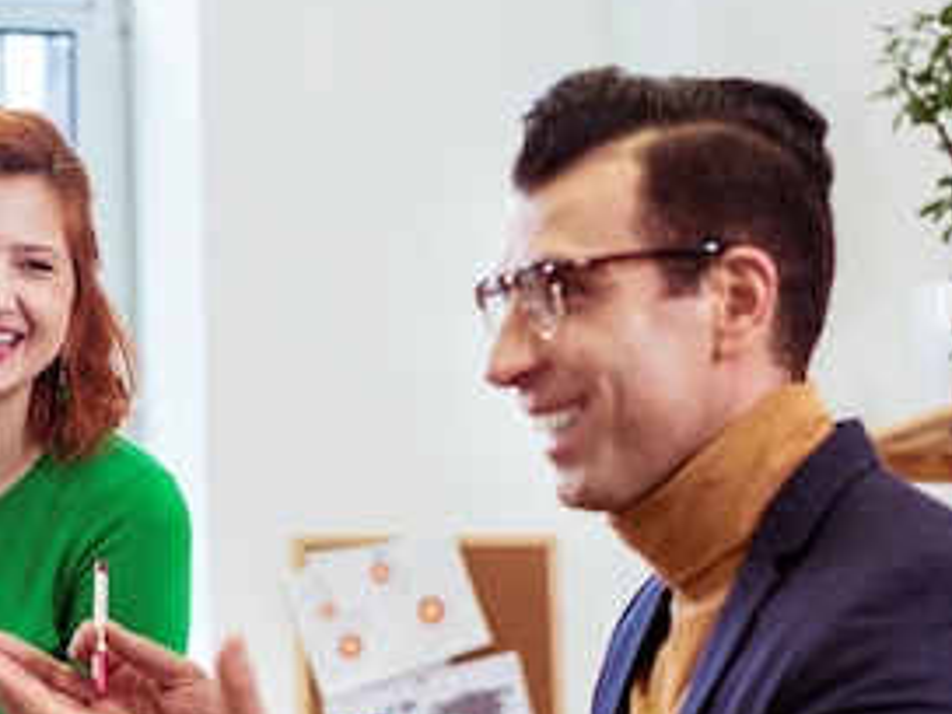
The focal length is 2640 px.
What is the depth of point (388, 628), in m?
4.141
